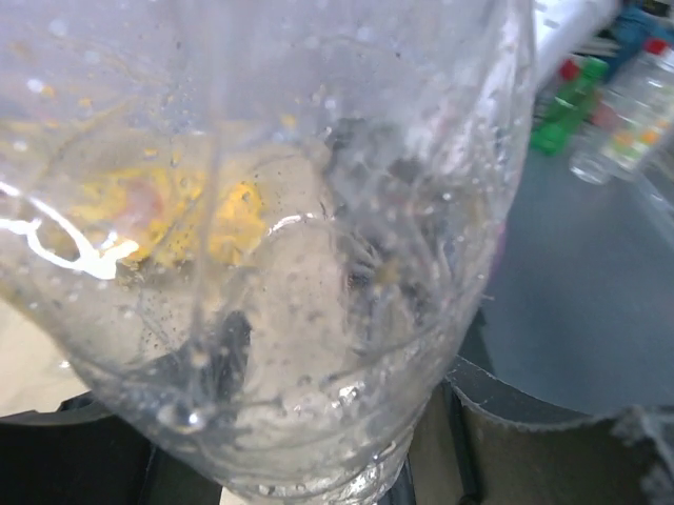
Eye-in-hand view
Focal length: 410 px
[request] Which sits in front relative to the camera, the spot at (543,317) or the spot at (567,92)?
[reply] spot at (543,317)
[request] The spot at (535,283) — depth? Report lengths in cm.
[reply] 53.1
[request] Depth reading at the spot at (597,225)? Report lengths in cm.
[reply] 62.2
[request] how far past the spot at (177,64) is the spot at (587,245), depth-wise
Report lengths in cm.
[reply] 39.6
